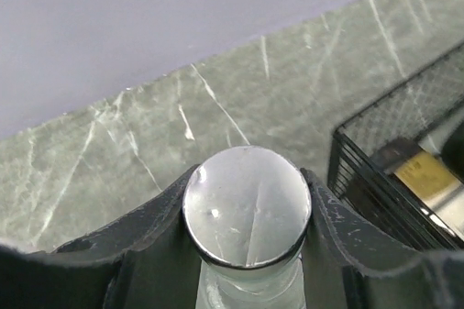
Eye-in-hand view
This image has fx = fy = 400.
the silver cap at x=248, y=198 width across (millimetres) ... 32
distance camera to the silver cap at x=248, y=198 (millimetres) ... 99
